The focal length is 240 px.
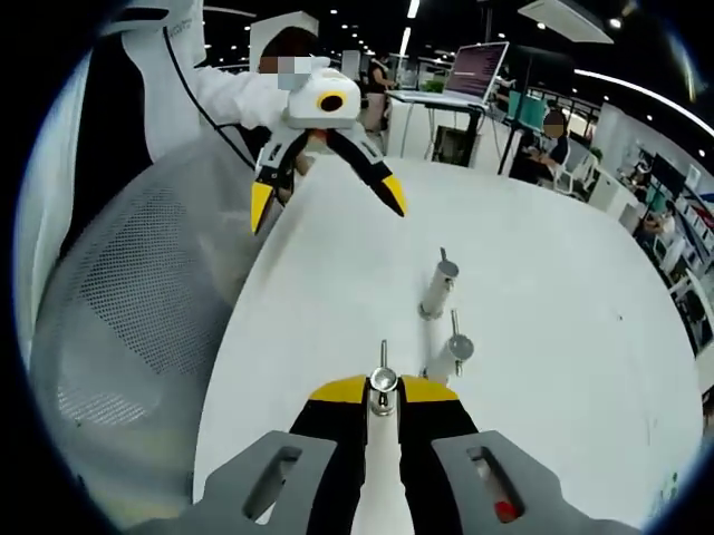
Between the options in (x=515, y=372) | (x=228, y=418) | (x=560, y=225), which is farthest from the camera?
(x=560, y=225)

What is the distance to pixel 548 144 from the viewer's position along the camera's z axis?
1.426m

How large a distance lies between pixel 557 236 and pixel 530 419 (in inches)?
15.03

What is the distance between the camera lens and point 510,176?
1840 millimetres

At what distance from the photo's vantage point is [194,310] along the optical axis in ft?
0.688

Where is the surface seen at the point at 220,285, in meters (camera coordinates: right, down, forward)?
(-0.188, 0.016, 0.253)

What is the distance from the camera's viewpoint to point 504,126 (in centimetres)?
147.8

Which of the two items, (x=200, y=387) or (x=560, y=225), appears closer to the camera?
(x=200, y=387)

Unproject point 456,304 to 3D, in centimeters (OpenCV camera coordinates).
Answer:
(9.3, 3.4, 24.6)

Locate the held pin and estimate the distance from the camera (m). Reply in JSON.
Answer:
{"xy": [382, 386], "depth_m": 0.112}

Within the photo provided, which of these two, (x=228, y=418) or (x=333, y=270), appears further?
(x=333, y=270)

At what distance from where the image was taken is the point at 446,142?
6.874 ft

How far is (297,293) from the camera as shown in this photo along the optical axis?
0.244 m

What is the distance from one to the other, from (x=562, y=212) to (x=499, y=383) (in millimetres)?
549

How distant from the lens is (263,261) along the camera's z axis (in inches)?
10.78

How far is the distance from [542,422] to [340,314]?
0.235 m

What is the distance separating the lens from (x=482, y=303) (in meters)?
0.248

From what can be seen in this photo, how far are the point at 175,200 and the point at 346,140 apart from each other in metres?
0.209
